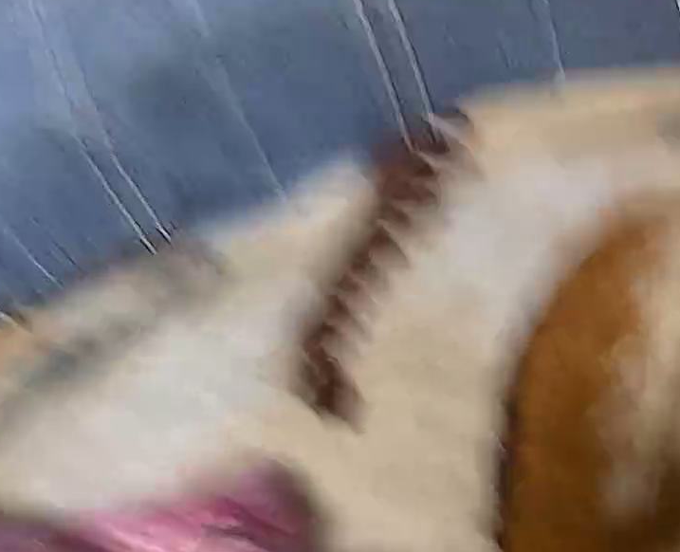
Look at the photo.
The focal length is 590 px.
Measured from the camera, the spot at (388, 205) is 10.5 in away.
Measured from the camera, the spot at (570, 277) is 7.4 in away.
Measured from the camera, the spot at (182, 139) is 10.6 in away.
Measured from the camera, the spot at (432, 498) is 5.5 in away.
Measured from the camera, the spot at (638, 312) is 6.4 in away.
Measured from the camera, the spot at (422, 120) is 10.3 in away.
